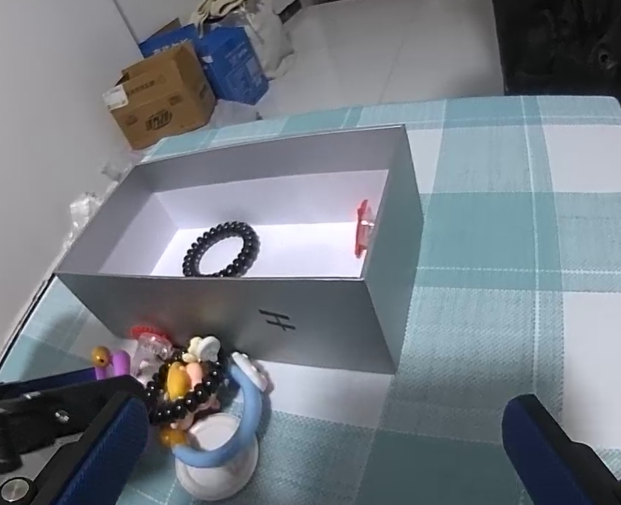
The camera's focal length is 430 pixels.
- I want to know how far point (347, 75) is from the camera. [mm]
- Roughly 1410 mm.
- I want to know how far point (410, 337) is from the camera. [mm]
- Roughly 186 mm.
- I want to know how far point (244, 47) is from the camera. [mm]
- Roughly 1346 mm.
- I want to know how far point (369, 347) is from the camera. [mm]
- Roughly 163 mm.
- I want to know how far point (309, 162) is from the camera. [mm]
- Roughly 227 mm.
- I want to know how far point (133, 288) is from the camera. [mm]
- Roughly 186 mm.
